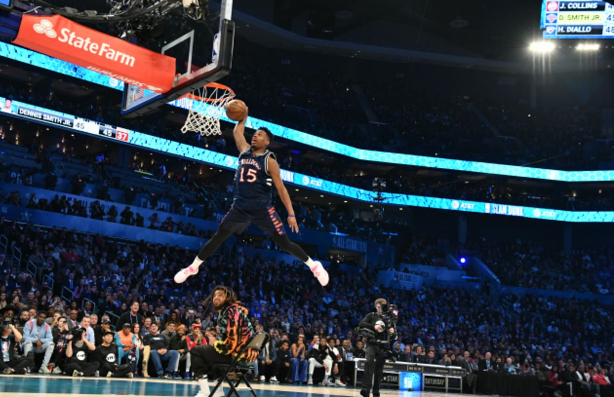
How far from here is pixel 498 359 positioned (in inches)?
954

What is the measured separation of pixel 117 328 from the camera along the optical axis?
1527 cm

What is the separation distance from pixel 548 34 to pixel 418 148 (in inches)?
511

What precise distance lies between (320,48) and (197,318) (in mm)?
32414

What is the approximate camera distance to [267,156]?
23.2 feet

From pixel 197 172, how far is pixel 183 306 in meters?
21.9

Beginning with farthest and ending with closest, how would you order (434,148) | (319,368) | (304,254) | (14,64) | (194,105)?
(434,148)
(14,64)
(319,368)
(194,105)
(304,254)

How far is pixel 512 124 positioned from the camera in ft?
161

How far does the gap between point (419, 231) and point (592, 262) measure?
1212 centimetres

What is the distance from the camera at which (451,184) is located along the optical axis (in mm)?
47666

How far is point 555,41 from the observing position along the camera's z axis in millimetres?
42729

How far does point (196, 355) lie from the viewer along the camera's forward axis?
7.37m

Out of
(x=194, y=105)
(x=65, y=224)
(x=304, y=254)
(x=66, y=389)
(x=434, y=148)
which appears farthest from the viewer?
(x=434, y=148)

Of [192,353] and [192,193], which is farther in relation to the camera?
[192,193]

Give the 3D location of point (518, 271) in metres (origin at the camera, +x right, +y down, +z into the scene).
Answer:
(13.93, 4.81, 41.55)

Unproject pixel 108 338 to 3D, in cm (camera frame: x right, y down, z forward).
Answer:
(-429, 302, 1352)

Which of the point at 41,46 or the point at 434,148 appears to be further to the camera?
the point at 434,148

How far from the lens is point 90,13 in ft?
30.2

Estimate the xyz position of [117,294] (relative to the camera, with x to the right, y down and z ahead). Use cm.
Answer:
(-596, 301, 1971)

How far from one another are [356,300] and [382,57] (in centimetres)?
2387

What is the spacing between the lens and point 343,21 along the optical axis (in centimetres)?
4690

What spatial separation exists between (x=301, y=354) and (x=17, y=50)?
22.3 metres

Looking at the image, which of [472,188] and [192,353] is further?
[472,188]
